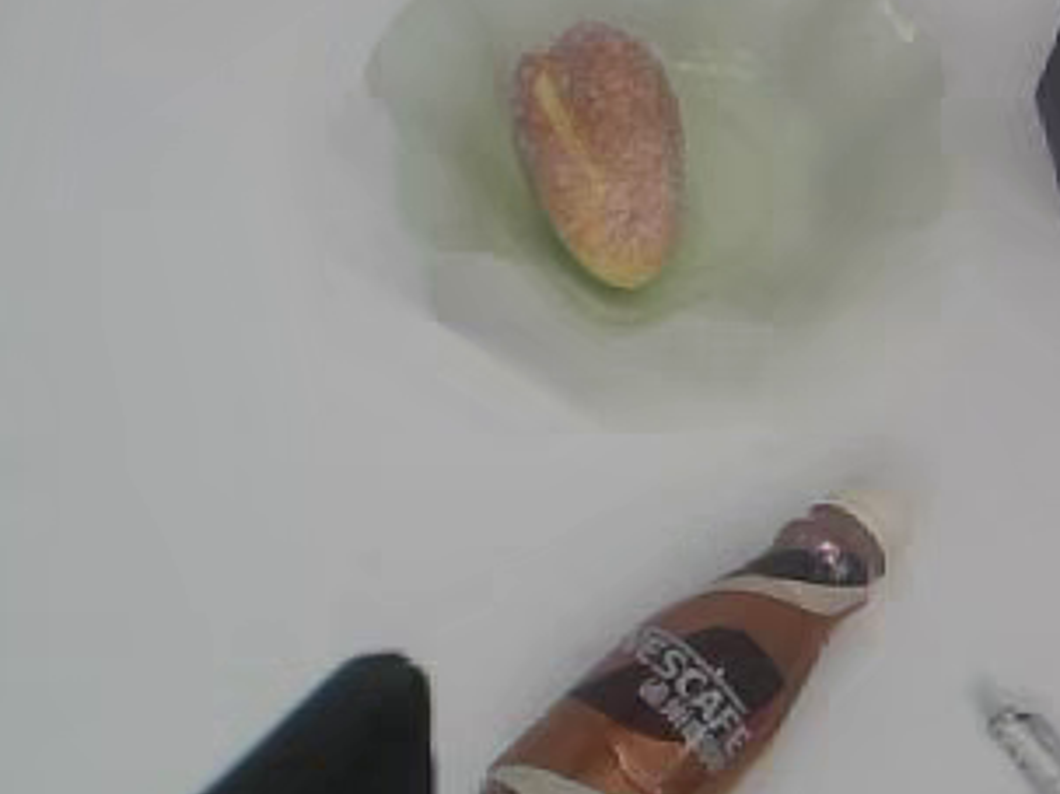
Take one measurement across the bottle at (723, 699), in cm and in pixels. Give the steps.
Real size ≈ 5.2 cm
Edge pixels: (647, 623), (768, 744)
Size in the image = √((768 - 647)² + (744 - 623)²) = 171 px
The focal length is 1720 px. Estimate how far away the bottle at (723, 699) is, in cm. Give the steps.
Depth = focal length × real size / size in the image = 1720 × 5.2 / 171 = 52.3 cm
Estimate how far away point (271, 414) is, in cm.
61.0
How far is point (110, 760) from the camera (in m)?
0.539
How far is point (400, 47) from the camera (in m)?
0.642
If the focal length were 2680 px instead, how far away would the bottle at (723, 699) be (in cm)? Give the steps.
Depth = focal length × real size / size in the image = 2680 × 5.2 / 171 = 81.5 cm
